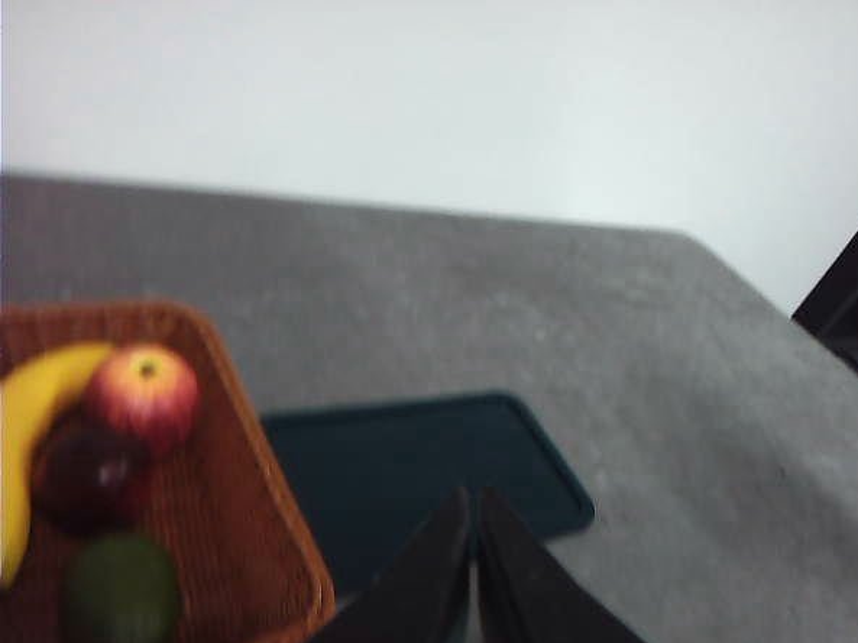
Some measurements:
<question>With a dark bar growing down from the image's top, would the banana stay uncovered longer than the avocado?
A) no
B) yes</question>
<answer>A</answer>
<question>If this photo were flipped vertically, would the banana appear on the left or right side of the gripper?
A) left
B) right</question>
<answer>A</answer>
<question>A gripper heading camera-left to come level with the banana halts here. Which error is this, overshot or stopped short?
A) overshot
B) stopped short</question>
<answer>B</answer>
